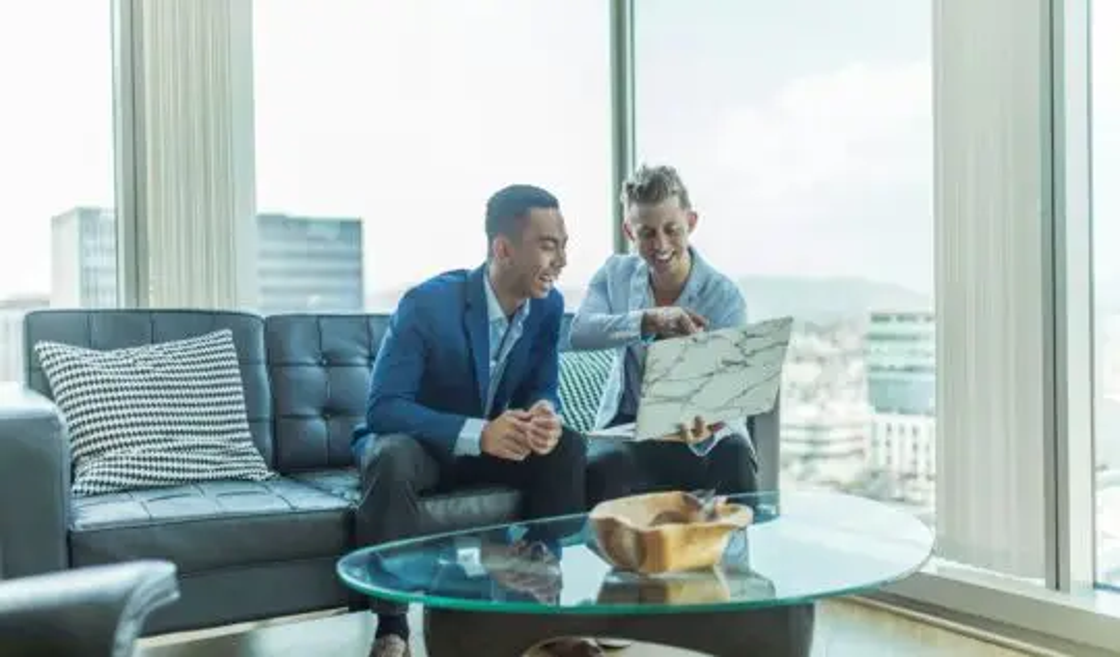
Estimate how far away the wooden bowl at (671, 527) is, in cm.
149.8
